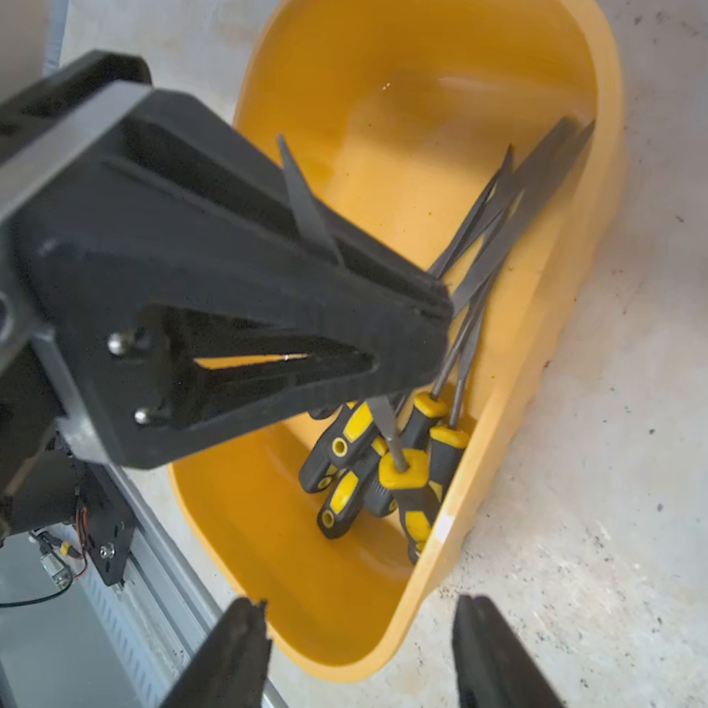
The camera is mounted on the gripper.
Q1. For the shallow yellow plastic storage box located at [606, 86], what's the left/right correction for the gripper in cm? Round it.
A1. 6cm to the right

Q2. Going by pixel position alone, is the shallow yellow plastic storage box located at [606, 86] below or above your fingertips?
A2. above

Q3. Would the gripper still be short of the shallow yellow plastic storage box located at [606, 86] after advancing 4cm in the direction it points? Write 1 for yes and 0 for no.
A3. 1

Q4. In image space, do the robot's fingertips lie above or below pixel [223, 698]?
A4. above

